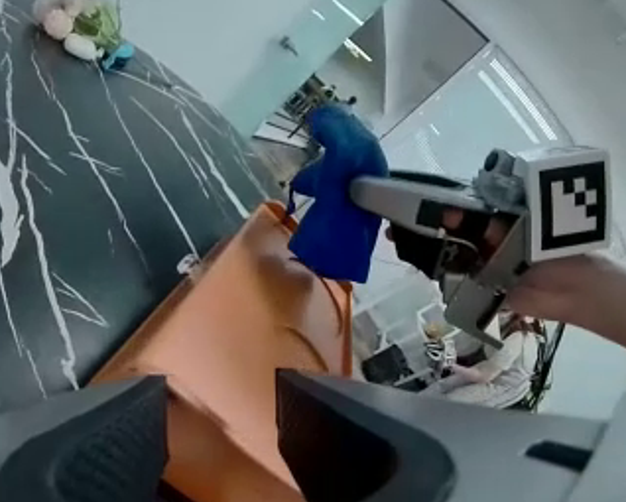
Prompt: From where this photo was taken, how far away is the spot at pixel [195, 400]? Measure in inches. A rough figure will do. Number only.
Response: 5

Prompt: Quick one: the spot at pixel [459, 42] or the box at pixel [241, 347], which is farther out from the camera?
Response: spot at pixel [459, 42]

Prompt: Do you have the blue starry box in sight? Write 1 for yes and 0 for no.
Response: 0

